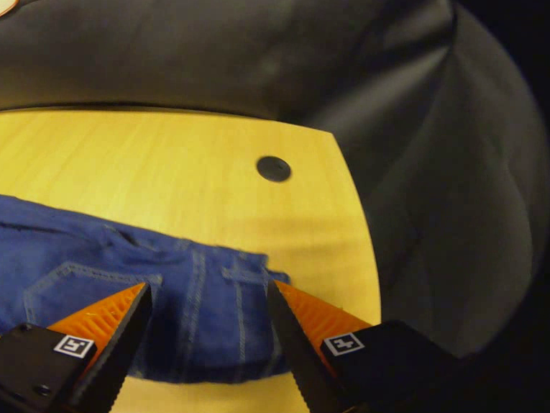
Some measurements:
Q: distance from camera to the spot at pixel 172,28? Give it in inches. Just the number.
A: 7.6
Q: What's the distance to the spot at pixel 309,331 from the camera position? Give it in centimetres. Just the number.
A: 9.5
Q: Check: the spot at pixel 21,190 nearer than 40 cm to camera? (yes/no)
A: Yes.
